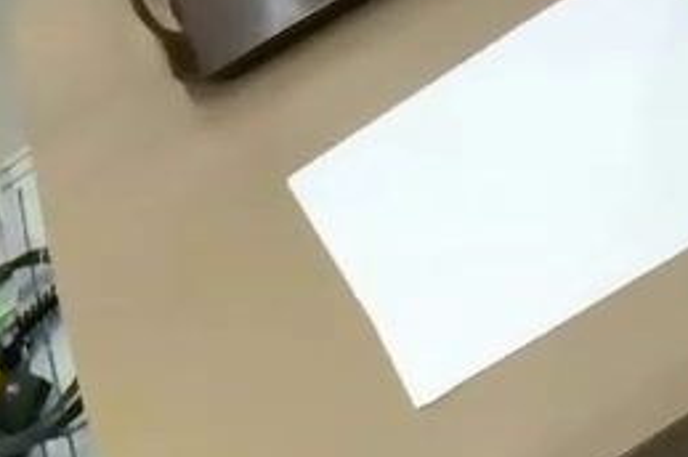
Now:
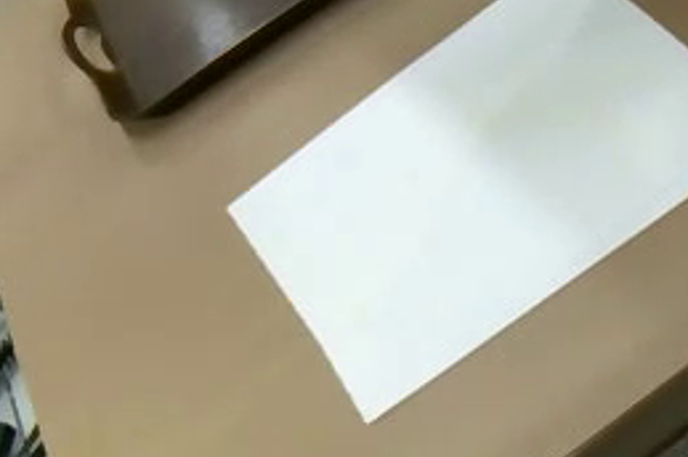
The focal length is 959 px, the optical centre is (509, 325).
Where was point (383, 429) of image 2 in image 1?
[433, 415]
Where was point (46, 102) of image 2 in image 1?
[109, 58]
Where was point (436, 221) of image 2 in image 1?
[502, 209]
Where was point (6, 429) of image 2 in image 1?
[42, 382]
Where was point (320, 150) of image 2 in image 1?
[387, 127]
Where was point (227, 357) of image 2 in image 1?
[278, 329]
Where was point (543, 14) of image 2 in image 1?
[622, 9]
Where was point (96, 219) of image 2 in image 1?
[153, 179]
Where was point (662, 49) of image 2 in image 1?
out of view
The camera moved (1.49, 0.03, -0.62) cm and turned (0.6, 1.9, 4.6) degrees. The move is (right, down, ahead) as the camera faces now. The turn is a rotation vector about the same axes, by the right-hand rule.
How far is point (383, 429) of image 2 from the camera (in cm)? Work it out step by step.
Same point in image 1: (433, 415)
Lens distortion: small
Without the rotation = (433, 415) rotated by (-0.6, -1.9, -4.6) degrees = (409, 433)
Disparity in x = 409 - 383 = 26 px
Pixels from centre = 409 - 509 = -100 px
Depth = (focal length · move right - pixels from centre · move ahead) / disparity = (959 · 1.49 - (-100) · (-0.62)) / 26 = (1428.91 - 62) / 26 = 1366.91 / 26 = 52.6 cm
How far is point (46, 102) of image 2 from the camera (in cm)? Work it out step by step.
Same point in image 1: (109, 58)
Lens distortion: too large to triangulate
Depth by eye ≈ 77.1 cm
